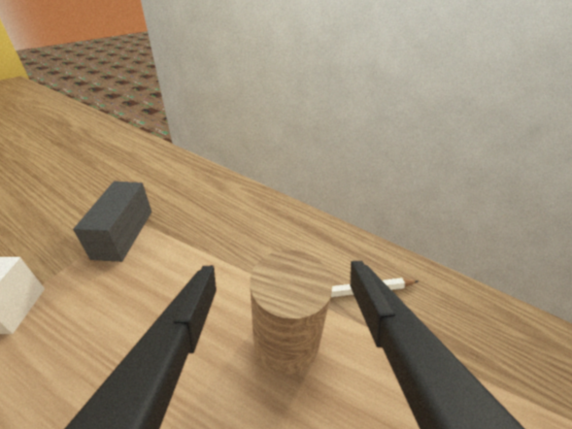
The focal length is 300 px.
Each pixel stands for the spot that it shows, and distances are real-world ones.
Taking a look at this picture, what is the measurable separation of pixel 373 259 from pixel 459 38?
16.48 inches

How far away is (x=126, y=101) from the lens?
2.231 m

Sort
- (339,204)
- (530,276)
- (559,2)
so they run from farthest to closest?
(339,204) > (530,276) > (559,2)

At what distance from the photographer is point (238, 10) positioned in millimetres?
669

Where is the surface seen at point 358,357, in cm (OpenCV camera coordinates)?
(5.2, 10.1, 21.5)

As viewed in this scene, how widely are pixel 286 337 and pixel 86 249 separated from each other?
0.200 m

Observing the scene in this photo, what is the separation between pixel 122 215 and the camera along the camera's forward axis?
26.5cm

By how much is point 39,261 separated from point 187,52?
748 mm

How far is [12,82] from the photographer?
0.628 meters

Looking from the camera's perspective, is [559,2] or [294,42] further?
[294,42]

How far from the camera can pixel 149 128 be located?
1894mm

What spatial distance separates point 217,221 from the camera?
0.320 metres

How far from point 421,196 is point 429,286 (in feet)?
1.419

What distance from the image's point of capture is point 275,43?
660mm

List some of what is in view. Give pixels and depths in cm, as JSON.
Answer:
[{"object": "cube", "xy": [0, 294], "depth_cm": 20.5}, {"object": "block", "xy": [114, 221], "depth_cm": 25.3}, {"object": "pencil", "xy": [391, 283], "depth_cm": 25.7}, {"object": "cylinder", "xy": [288, 310], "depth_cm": 16.2}]

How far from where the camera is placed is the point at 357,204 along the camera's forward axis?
0.763 meters

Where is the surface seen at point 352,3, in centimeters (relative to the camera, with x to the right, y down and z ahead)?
(11.9, -37.9, 53.4)

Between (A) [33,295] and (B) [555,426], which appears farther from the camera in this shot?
(A) [33,295]
